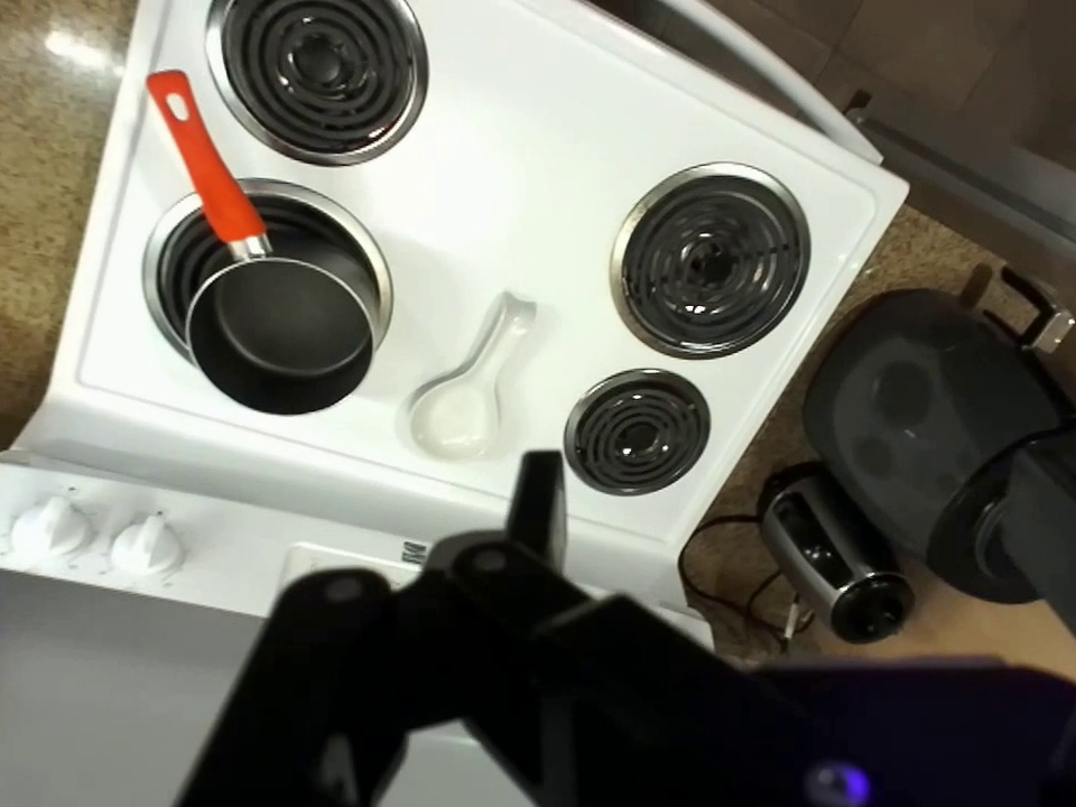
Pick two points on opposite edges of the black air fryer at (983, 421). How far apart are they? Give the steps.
Actual size ≈ 26.5 cm
Opposite edges: (876, 526), (1042, 365)
Size in the image = √((1042 − 876)² + (526 − 365)²) = 231 px
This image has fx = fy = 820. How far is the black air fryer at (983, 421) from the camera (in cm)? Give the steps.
Depth = focal length × actual size ÷ size in the image = 820 × 26.5 ÷ 231 = 94.1 cm
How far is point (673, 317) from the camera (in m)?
0.982
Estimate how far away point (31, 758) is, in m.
0.243
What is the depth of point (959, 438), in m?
0.911
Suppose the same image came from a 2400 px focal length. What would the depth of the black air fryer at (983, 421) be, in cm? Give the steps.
Depth = focal length × actual size ÷ size in the image = 2400 × 26.5 ÷ 231 = 275.3 cm
